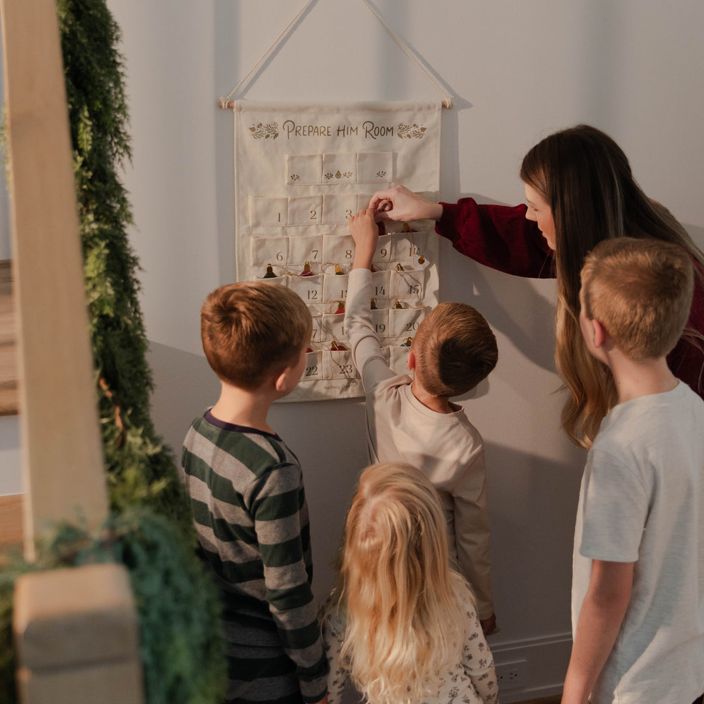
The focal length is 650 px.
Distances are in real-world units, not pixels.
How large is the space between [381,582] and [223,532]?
0.26 metres

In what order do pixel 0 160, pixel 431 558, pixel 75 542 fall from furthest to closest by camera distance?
pixel 431 558
pixel 0 160
pixel 75 542

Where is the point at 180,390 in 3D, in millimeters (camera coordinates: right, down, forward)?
(-386, 87, 1454)

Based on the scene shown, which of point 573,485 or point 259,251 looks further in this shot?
point 573,485

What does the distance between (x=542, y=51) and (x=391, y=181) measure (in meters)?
0.48

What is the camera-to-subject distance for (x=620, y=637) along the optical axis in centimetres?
105

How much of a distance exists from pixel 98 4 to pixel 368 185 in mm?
912

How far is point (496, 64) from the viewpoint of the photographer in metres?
1.50

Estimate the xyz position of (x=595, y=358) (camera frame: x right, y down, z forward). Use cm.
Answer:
(45, 1, 120)

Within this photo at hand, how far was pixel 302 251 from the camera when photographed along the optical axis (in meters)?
1.46

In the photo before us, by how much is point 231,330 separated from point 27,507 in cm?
67

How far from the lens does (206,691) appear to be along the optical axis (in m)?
0.35

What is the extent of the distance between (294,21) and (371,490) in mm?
983

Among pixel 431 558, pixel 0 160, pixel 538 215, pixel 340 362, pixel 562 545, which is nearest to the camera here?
pixel 0 160

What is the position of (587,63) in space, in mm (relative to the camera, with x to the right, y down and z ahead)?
(563, -690, 1543)

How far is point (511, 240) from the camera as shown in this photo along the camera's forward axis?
1.45 m

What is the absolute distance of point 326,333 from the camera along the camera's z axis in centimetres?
150

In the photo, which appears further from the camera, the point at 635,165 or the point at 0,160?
the point at 635,165

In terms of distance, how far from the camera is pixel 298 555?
0.97 meters

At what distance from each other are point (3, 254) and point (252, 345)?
666mm

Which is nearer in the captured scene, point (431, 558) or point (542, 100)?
point (431, 558)

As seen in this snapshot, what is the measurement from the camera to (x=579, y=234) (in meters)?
1.18

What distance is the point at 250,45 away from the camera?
1.35 m
